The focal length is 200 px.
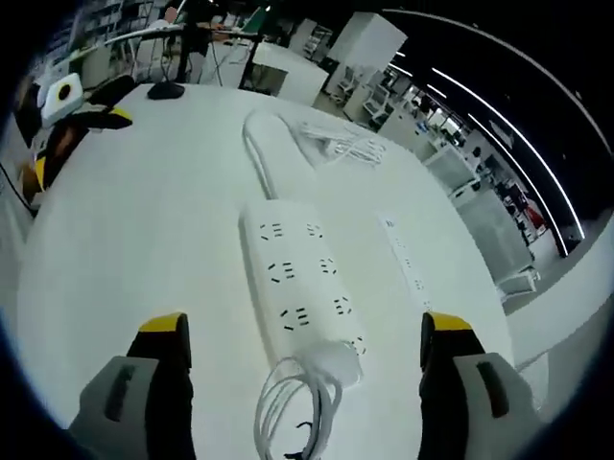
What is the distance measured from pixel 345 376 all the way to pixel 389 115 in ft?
10.319

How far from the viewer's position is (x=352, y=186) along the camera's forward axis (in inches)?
14.80

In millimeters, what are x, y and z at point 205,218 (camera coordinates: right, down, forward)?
(-112, -13, 209)

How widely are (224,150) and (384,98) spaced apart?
321.5cm

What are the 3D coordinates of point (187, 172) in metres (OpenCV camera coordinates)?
(-0.158, -0.076, 0.232)

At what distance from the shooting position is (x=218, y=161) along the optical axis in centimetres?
26.7

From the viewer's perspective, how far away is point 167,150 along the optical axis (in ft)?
0.777

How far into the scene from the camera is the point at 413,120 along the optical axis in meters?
2.163

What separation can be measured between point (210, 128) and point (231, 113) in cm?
9.3

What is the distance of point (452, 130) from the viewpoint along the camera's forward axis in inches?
127.37

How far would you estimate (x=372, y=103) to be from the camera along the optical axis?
2674 mm

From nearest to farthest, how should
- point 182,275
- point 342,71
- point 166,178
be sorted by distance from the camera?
point 182,275 → point 166,178 → point 342,71

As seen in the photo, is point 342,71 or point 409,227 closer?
point 409,227

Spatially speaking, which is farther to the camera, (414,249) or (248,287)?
(414,249)

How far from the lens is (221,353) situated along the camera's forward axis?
0.139 metres

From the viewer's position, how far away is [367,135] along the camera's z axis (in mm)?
652

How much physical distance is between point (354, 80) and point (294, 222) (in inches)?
165.89
